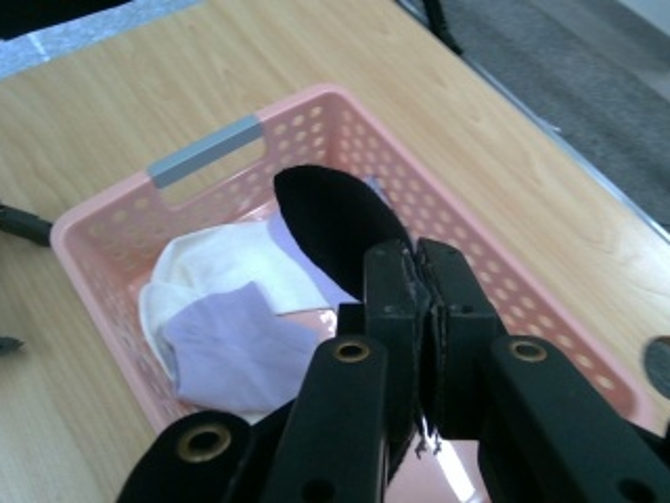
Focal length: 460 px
Tell me whether the surface at (564, 376) is closer to the camera than the basket at (116, 225). Yes or no? Yes.
Tell me whether the surface at (95, 353) is closer to the camera than the surface at (587, 130). Yes or no? Yes.
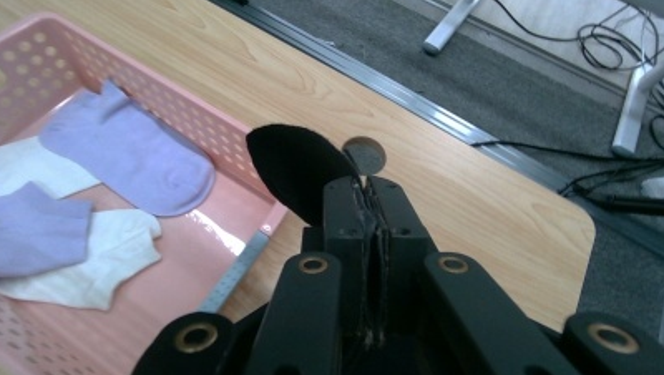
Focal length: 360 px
Tell me whether the surface at (570, 138) is closer to the camera than the basket at (226, 143). Yes or no? No.
Tell me whether the surface at (362, 163) is closer to the camera than the surface at (185, 292). Yes or no? No.
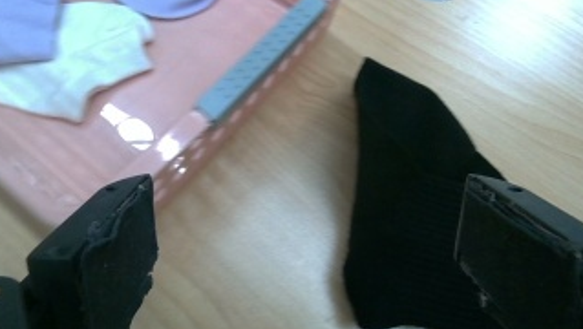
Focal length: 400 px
Tell me whether the black sock at (410, 192) is closer to the camera than the basket at (265, 44). Yes or no? No.
Tell me whether the surface at (119, 194) is closer to the camera than the surface at (258, 233). Yes or no? Yes.
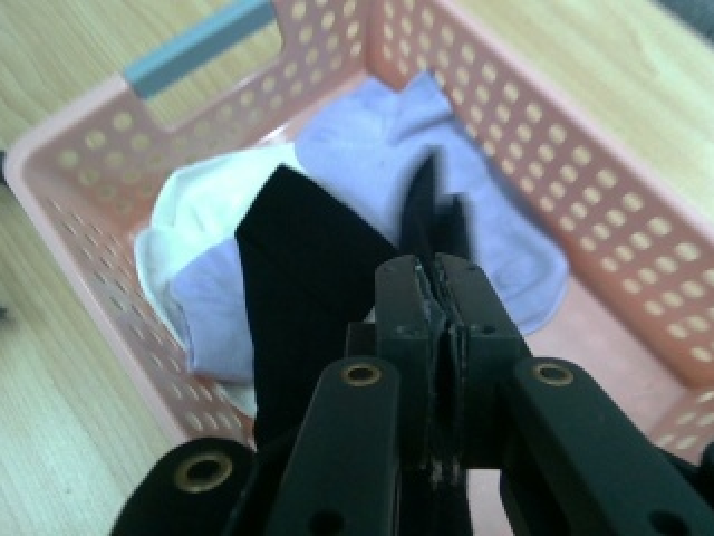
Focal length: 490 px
Tell me whether the surface at (262, 266) is closer to the camera than the pink basket at (679, 269). Yes or no? No.
Tell me whether the surface at (623, 505) is closer to the camera than the surface at (184, 320). Yes or no? Yes.
